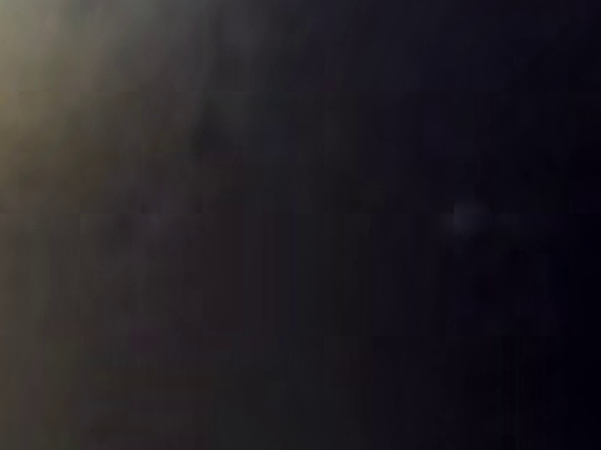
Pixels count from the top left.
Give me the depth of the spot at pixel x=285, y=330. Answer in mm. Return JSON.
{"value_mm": 53}
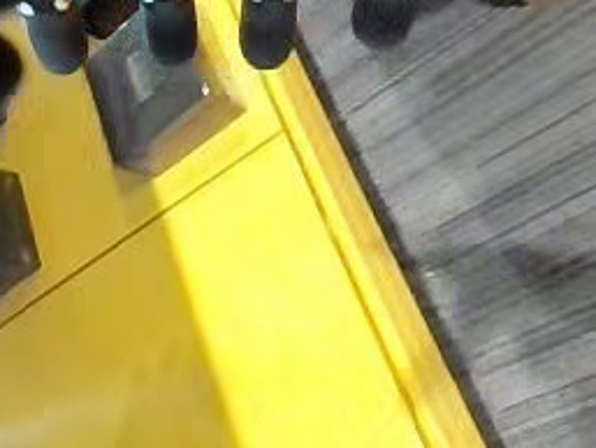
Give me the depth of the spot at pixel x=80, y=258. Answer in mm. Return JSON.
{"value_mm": 608}
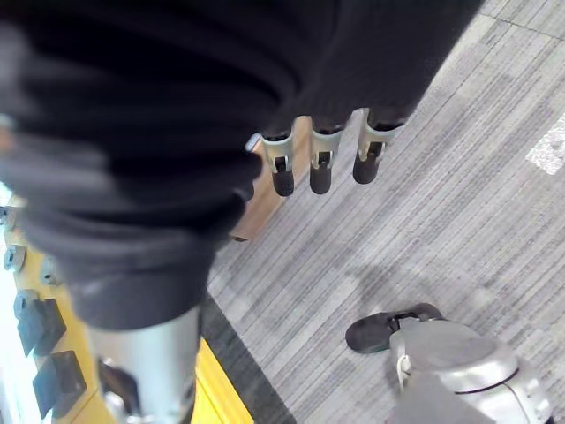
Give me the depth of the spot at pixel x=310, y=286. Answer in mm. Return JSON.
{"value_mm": 630}
